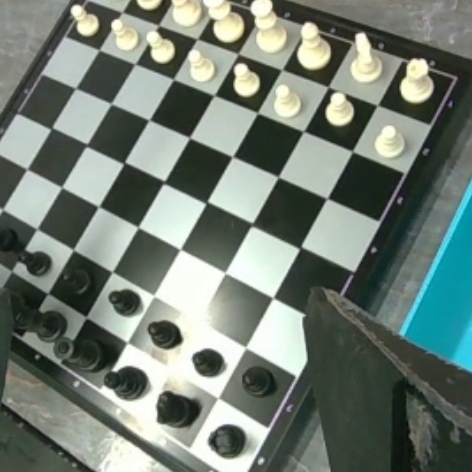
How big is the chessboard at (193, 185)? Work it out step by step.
True span ≈ 28.0 cm
Opposite edges: (77, 403), (291, 2)
Span in pixels = sqrt((291 - 77)^2 + (403 - 2)^2) = 455 px
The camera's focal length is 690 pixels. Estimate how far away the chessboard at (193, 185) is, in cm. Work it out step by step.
Distance = focal length * true span / span in pixels = 690 * 28.0 / 455 = 42.5 cm
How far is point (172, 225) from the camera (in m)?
0.418
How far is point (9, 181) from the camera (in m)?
0.466
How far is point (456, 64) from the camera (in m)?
0.394
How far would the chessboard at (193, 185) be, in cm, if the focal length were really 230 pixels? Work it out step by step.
Distance = focal length * true span / span in pixels = 230 * 28.0 / 455 = 14.2 cm
